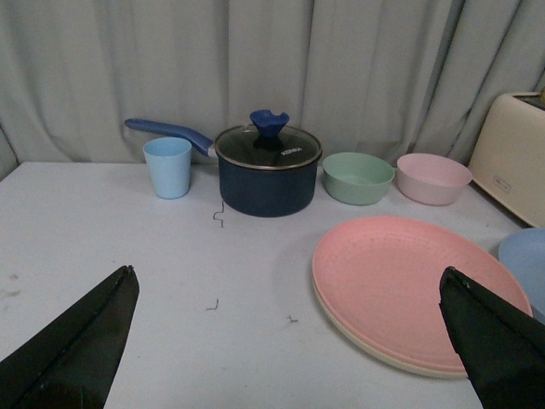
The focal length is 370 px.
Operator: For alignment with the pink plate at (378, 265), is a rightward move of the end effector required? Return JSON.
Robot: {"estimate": true}
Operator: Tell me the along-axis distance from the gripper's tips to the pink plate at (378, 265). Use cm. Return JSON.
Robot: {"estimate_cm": 28.3}
